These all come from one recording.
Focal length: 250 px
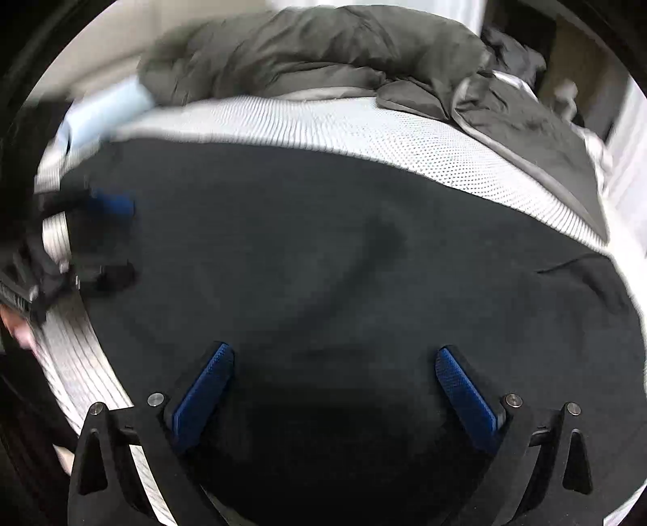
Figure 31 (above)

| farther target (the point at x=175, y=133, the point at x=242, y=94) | point at x=242, y=94 |
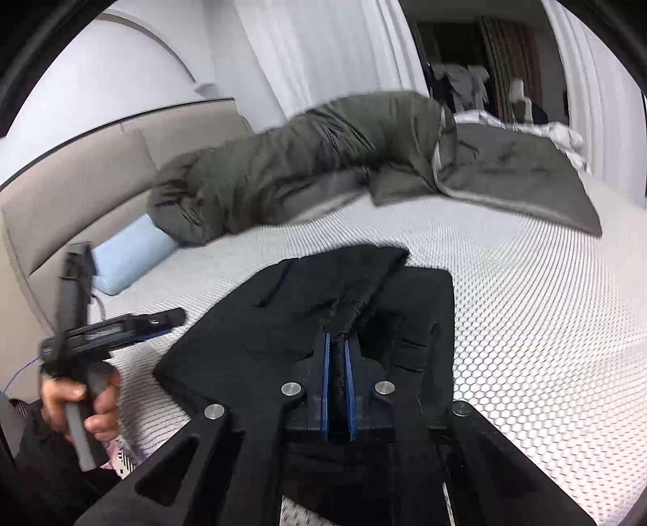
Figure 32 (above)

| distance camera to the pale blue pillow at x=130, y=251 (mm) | 641 |
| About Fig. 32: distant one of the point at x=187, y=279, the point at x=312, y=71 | point at x=312, y=71 |
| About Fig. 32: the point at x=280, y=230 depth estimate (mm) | 705 |
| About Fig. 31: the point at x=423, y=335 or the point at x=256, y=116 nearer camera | point at x=423, y=335 |
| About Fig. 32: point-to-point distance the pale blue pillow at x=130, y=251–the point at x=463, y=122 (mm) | 1397 |
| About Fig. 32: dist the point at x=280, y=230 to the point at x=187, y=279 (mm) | 300 |
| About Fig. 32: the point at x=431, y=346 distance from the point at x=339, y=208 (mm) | 599 |
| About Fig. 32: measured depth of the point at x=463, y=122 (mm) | 809 |
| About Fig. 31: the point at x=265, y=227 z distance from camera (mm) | 184 |
